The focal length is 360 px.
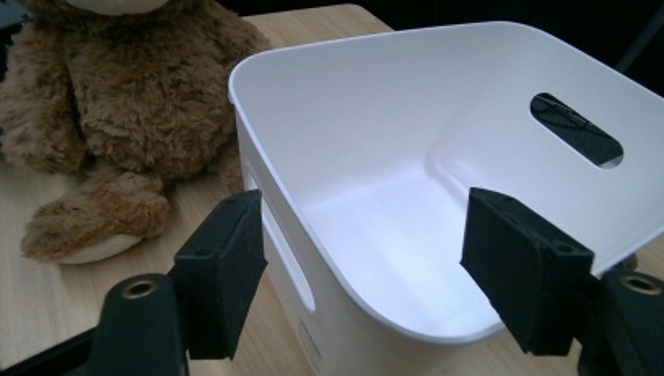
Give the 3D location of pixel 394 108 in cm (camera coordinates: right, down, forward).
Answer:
(5.4, -6.9, 30.6)

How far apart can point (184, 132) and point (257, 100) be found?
0.223 ft

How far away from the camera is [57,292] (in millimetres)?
246

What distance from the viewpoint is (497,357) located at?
0.832 ft

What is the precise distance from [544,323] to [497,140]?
0.29m

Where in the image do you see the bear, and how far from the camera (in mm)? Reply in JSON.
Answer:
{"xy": [113, 116], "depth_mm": 246}

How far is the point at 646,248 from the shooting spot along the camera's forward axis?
0.34m

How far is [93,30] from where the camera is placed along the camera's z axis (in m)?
0.25

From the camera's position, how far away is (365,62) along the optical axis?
26.4 cm

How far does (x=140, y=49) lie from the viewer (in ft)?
0.85

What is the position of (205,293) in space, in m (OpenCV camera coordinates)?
(-0.025, 0.021, 0.070)

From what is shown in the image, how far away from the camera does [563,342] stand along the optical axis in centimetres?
7.3

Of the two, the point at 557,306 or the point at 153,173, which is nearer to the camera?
the point at 557,306

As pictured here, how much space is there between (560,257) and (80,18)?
317 millimetres

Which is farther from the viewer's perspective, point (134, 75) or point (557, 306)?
point (134, 75)

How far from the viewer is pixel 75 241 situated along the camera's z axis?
220 mm

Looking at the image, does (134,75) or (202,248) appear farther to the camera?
(134,75)

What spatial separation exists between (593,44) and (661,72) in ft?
1.03

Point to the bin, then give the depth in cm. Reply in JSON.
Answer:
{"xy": [357, 98], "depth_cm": 28.2}
